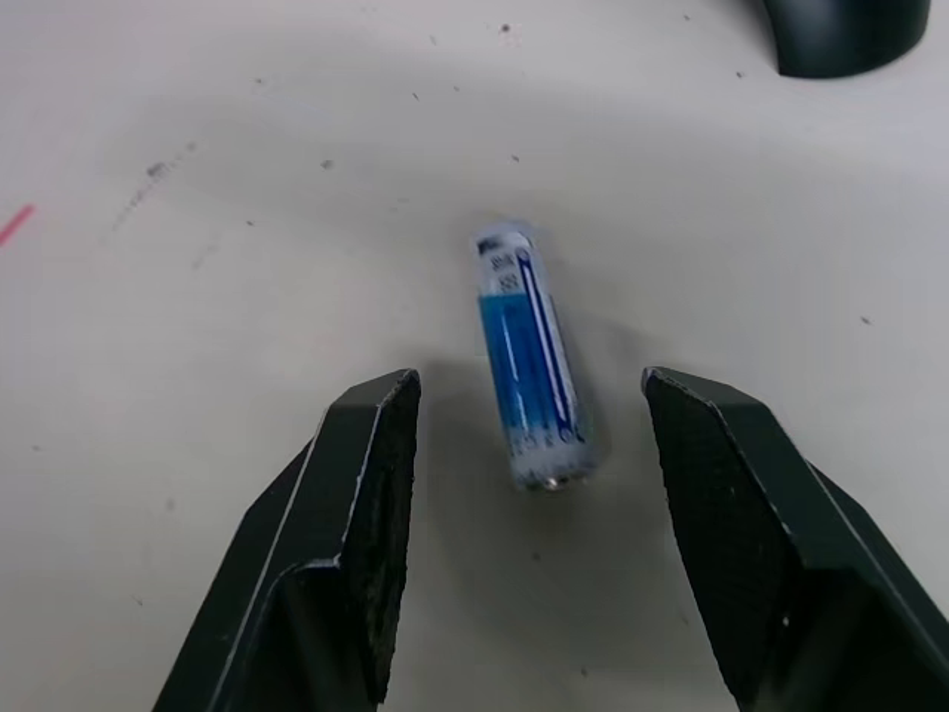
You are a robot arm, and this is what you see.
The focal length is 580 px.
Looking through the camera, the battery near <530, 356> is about 4 in away.
